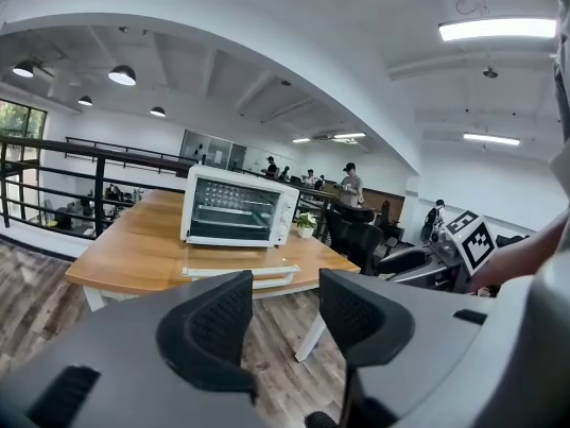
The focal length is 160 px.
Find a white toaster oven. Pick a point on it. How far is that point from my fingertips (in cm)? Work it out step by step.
Where the fingertips would meet: pixel (293, 265), depth ~ 11.0 cm
White toaster oven: pixel (238, 207), depth ~ 80.4 cm
Forward = object depth - fingertip depth = 80.4 - 11.0 = 69.4 cm
Right of the fingertips ~ -23.7 cm
Down from the fingertips ~ 2.9 cm
Straight-line distance = sqrt(forward**2 + right**2 + down**2) = sqrt(69.4**2 + (-23.7)**2 + 2.9**2) = 73.4 cm
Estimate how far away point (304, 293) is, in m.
1.469
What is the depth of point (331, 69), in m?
1.694
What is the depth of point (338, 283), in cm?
7.9
